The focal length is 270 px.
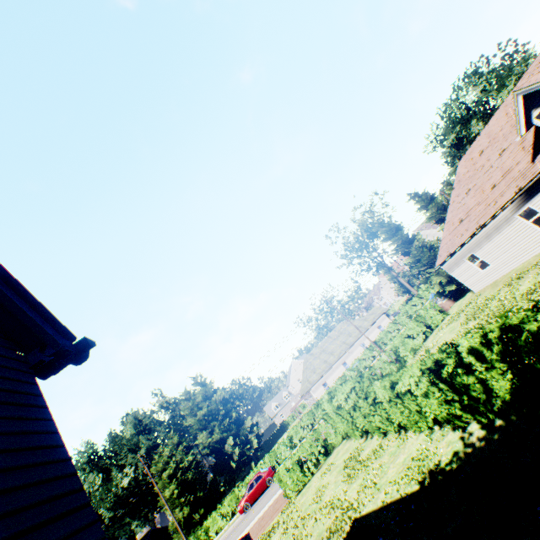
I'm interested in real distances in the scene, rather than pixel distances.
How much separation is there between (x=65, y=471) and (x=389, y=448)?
13.3m

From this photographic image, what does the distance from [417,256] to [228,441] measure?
5645cm

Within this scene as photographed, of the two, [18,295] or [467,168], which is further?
[467,168]

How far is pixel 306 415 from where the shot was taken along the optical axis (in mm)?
34688

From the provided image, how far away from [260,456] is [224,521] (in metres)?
43.5

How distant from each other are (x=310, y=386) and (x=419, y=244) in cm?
2981

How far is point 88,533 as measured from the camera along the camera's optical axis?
2.47m

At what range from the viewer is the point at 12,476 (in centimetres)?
220

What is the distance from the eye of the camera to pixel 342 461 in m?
15.9

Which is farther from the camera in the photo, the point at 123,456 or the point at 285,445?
the point at 123,456

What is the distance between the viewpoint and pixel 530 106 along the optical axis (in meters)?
13.7

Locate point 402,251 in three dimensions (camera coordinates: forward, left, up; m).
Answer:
(27.00, -13.29, 1.81)

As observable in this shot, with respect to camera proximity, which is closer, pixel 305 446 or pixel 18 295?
pixel 18 295

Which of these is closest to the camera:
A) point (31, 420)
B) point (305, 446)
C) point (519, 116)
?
point (31, 420)

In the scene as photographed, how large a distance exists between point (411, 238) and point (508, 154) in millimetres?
10556

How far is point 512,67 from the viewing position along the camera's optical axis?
22.7 meters

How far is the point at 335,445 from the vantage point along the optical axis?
19656 millimetres

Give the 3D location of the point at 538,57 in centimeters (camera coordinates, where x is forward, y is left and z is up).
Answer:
(1564, -1557, 1229)

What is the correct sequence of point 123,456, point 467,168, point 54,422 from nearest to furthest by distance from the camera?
1. point 54,422
2. point 467,168
3. point 123,456

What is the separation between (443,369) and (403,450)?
5.26 m

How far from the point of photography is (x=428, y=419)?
971 cm

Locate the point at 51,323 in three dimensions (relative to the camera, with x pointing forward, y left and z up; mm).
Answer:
(3562, 2878, -707)
